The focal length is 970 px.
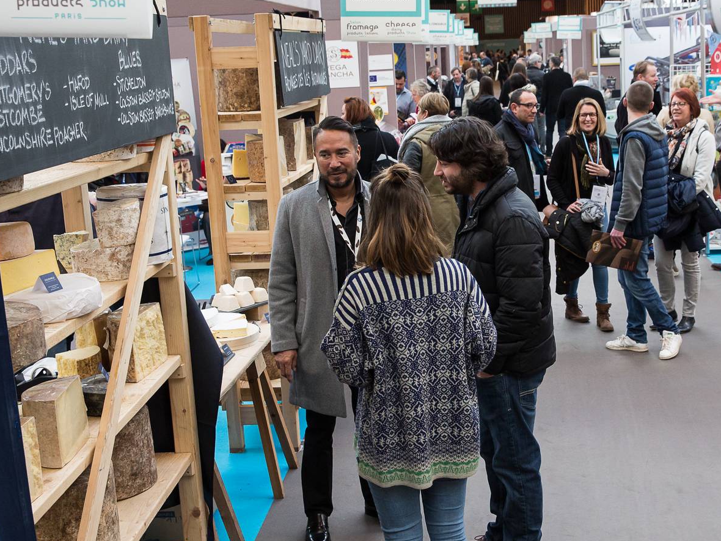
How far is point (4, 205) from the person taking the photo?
2164 millimetres

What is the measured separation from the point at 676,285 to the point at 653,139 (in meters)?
2.56

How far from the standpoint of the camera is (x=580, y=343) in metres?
6.47

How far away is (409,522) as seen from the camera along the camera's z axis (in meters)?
2.89

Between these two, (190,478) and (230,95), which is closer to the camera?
(190,478)

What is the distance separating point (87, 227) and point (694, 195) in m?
3.93

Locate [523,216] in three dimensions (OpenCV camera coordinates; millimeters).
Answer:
(543, -181, 3206)

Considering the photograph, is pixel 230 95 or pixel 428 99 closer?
pixel 230 95

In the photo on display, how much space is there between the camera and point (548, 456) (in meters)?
4.71

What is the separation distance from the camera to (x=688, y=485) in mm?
4268

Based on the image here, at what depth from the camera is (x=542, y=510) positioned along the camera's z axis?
3.72 metres

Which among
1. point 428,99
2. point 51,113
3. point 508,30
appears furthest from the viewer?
point 508,30

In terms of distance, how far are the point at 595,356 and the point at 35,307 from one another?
177 inches

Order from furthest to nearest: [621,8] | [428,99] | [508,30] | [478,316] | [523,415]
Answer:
[508,30], [621,8], [428,99], [523,415], [478,316]

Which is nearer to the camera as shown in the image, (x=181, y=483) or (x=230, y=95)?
(x=181, y=483)

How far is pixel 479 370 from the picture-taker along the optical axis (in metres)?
3.06

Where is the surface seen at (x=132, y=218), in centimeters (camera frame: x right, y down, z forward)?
(-68, -15, 298)

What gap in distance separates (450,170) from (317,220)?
2.16ft

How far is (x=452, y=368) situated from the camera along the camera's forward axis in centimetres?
279

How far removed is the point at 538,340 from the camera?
3.28m

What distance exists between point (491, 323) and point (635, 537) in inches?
58.6

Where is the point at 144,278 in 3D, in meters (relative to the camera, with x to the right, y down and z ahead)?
(-0.62, 0.02, 2.90)

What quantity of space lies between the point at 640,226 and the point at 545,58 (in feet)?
69.6
